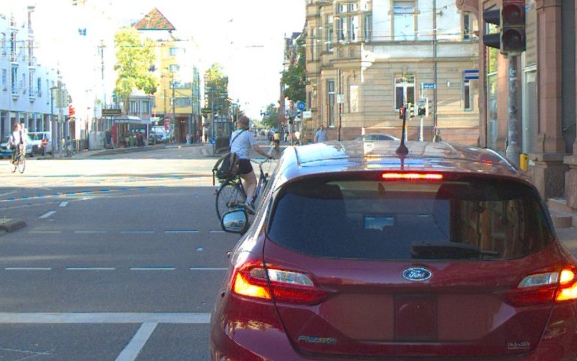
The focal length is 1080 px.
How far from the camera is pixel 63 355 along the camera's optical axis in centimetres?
760

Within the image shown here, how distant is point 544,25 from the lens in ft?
57.0

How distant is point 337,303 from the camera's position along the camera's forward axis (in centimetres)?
429

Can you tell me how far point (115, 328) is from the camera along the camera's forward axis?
8.51m

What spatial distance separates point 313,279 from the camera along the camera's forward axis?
4437 mm

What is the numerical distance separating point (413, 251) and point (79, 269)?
336 inches

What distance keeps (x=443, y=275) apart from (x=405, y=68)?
58806 mm

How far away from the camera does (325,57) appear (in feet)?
228

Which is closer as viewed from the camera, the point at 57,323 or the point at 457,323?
the point at 457,323

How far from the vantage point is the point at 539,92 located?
17728 mm

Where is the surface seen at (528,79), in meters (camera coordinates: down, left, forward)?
(-1.78, -4.44, 19.65)

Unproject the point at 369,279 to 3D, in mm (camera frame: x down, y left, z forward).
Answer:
(366, -316, 4211)

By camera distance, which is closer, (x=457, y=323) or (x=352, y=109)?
(x=457, y=323)

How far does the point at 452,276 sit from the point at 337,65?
59633 millimetres

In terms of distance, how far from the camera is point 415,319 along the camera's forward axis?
4210mm

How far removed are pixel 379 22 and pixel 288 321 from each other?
59100mm

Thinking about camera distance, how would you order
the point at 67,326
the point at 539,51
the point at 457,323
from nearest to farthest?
the point at 457,323 → the point at 67,326 → the point at 539,51

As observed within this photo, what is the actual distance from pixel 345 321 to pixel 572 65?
13.8 m

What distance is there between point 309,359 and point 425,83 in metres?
58.9

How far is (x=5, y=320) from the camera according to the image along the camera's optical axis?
29.6ft

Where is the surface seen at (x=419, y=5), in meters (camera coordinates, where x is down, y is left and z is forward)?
(-9.71, -7.66, 62.09)

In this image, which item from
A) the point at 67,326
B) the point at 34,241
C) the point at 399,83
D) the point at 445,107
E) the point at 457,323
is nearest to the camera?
the point at 457,323
